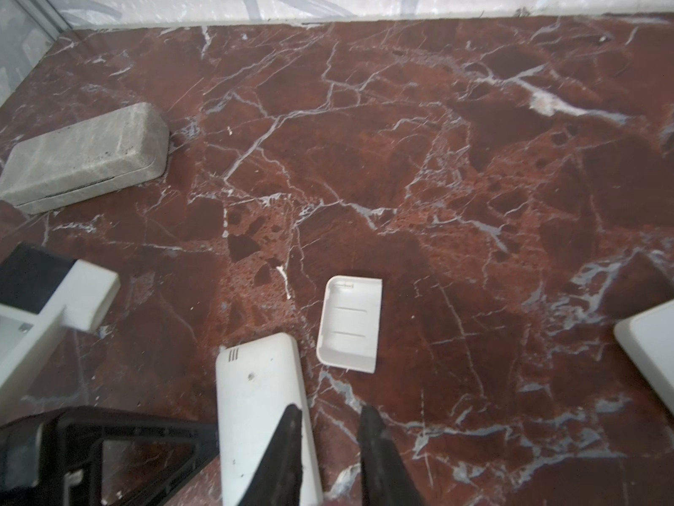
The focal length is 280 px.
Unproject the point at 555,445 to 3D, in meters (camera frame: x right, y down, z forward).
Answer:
(0.115, 0.095, 0.153)

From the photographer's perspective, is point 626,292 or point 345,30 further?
point 345,30

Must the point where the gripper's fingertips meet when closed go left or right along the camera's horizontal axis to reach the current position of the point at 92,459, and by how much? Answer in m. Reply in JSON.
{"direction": "left", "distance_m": 0.109}

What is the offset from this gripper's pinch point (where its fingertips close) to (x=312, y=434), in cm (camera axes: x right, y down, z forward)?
(-1.1, 5.4, 8.0)

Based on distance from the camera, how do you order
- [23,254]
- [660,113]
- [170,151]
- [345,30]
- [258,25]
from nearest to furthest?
[23,254] < [660,113] < [170,151] < [345,30] < [258,25]

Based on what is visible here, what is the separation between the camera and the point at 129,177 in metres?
0.269

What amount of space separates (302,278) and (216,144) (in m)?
0.168

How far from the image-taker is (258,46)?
1.094 ft

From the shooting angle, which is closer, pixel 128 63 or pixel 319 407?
pixel 319 407

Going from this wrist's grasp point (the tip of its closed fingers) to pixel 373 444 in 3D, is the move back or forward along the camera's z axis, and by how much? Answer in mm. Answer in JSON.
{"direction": "back", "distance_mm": 23}

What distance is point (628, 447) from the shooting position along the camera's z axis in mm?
148

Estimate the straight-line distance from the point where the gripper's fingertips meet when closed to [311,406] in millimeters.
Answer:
94

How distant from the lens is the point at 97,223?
271 mm

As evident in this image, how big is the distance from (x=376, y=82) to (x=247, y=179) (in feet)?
0.498

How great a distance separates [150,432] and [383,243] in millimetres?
176

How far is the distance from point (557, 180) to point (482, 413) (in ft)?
0.520

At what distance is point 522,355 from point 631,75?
228 mm

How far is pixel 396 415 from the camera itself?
16.9 cm

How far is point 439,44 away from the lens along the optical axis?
28.1cm

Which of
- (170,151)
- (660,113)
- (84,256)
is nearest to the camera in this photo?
(660,113)

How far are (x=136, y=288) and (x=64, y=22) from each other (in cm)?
55.6

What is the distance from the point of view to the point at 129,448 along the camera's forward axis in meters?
0.187

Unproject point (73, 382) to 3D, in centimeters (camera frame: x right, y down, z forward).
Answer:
(-20.4, 9.4, 21.2)

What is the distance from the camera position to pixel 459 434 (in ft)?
0.528

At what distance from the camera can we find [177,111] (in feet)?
1.030

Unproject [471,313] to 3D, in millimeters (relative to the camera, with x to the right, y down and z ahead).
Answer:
(85, 36, 184)

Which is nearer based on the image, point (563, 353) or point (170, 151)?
point (563, 353)
